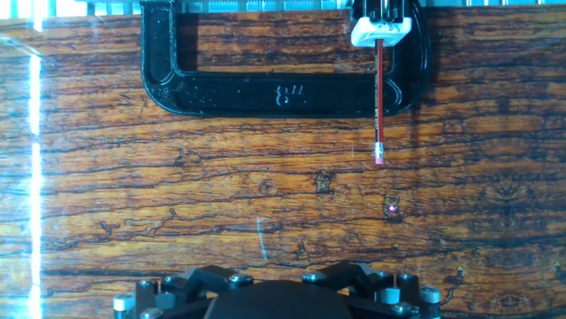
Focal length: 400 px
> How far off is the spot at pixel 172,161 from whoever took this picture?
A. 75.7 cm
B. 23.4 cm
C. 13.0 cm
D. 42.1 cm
D. 42.1 cm
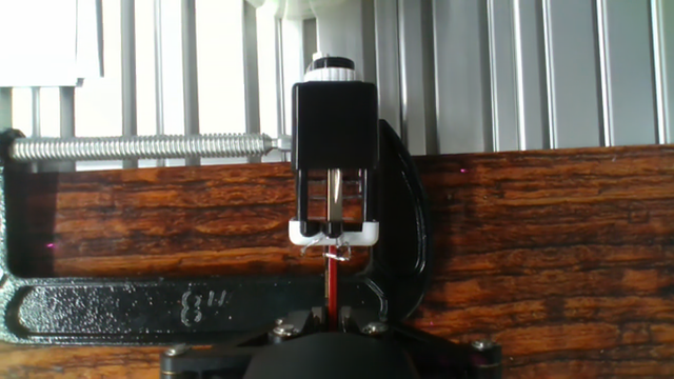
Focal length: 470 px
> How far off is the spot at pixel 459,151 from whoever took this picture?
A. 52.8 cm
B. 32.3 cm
B. 32.3 cm
